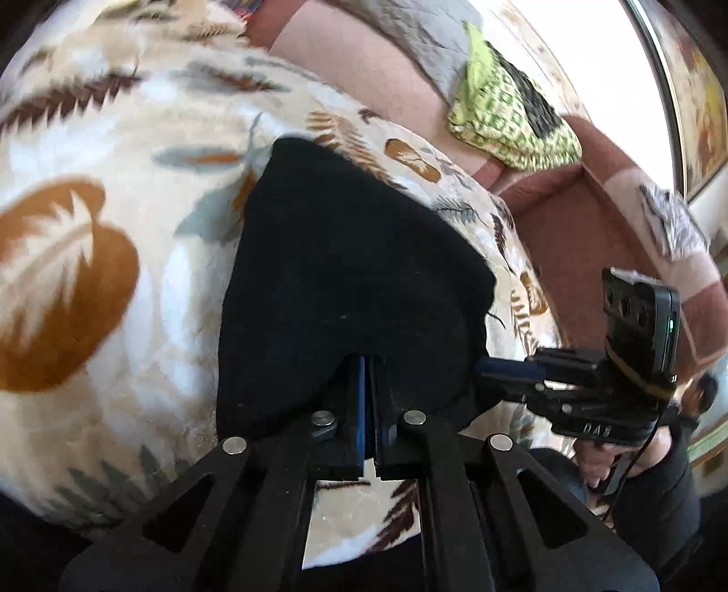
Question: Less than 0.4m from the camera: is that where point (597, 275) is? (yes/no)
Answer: no

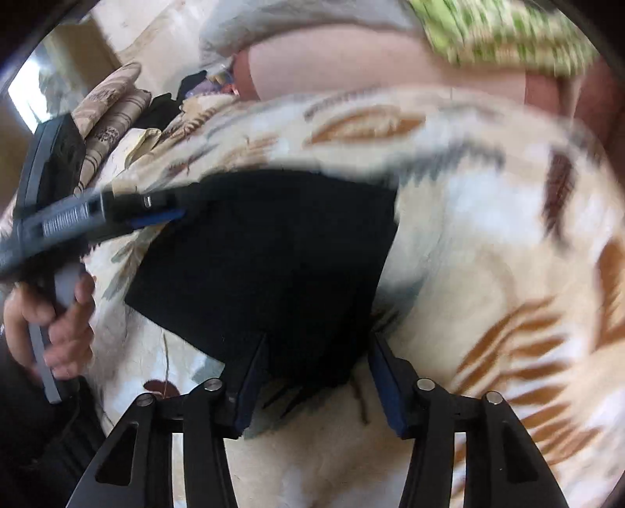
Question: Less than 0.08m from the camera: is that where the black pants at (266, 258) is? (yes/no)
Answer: no

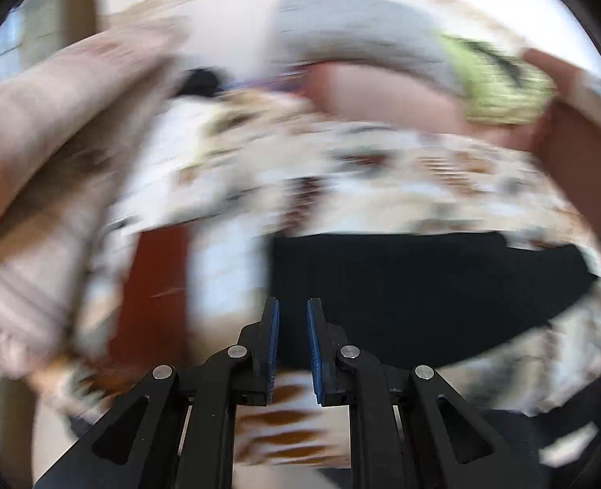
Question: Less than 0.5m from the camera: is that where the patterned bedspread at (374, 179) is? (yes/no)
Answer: yes

